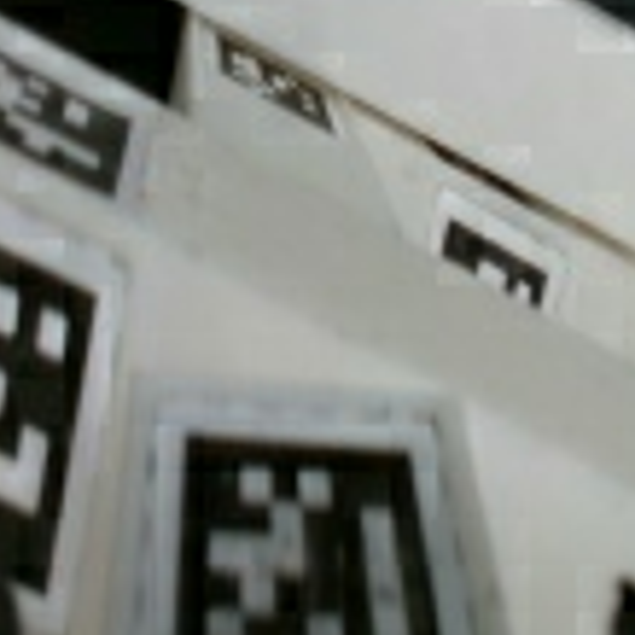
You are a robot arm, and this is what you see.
range to pixel (317,218) (inches) ... 4.6
range to pixel (218,125) (inches) ... 5.2
range to pixel (451,445) (inches) ... 3.3
range to pixel (334,8) (inches) ... 6.3
